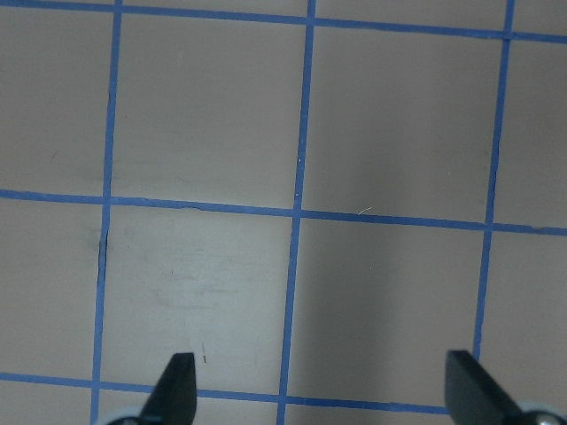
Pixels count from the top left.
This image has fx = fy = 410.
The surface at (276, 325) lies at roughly 20.6 inches from the camera.
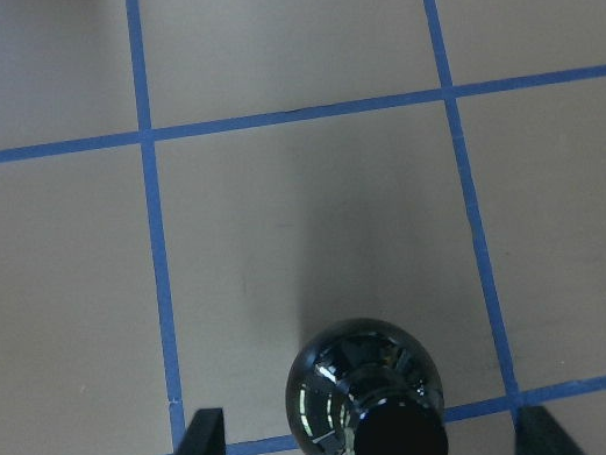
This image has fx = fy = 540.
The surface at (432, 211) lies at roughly 16.3 inches from the camera.
